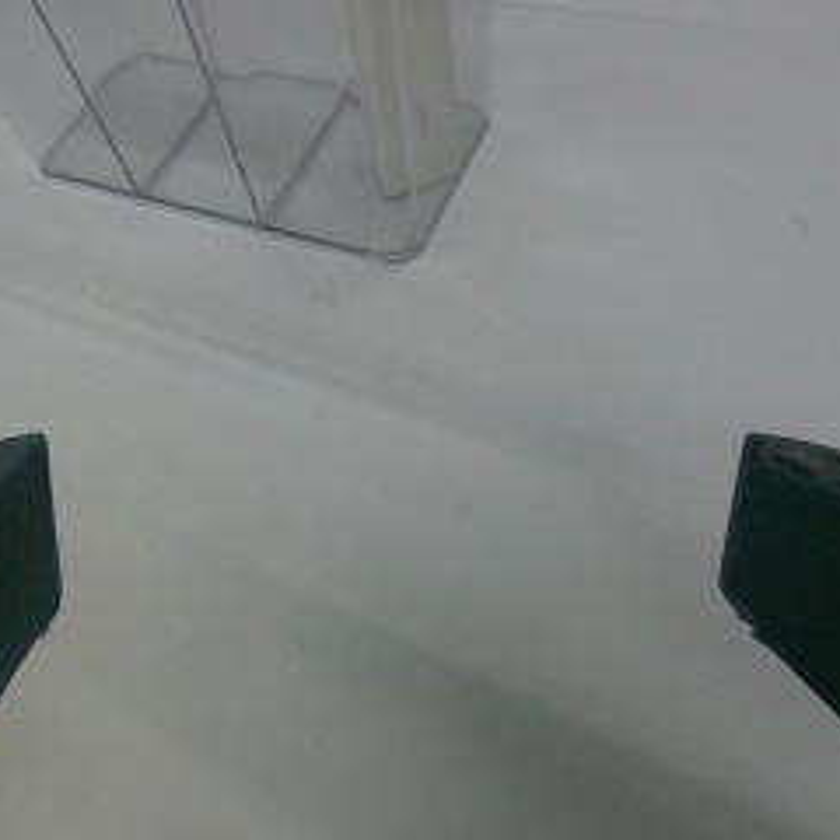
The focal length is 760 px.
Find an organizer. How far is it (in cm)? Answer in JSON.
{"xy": [278, 113], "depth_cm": 16.0}
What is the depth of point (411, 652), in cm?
14.2
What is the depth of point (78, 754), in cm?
14.5
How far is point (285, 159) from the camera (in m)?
0.172
